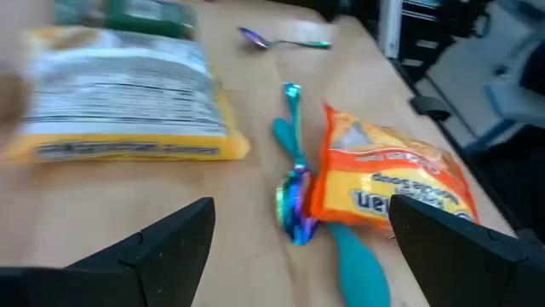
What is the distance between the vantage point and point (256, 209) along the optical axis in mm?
199

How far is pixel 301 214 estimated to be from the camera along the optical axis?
0.194 m

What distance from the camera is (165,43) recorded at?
0.696 ft

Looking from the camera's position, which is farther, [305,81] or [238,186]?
[305,81]

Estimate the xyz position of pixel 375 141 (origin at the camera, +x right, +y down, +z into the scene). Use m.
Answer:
(0.083, -0.012, 0.227)

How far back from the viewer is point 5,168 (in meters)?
0.168

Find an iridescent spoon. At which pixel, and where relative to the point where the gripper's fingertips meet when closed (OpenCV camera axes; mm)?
[293, 205], offset (3, 16, 87)

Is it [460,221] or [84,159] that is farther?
[84,159]

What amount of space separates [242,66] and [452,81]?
2463 mm

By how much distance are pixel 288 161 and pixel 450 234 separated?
16.4 centimetres

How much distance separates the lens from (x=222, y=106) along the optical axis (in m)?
0.218

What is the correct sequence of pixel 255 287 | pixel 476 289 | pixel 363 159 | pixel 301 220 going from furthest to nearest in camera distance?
1. pixel 363 159
2. pixel 301 220
3. pixel 255 287
4. pixel 476 289

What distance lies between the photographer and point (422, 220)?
0.086m

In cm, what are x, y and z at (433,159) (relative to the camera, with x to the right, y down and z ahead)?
(13.4, 0.3, 23.0)

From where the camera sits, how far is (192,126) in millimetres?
190

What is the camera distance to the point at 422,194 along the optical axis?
0.201 metres

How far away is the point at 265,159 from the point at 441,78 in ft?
8.495

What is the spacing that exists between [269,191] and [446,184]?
139 mm
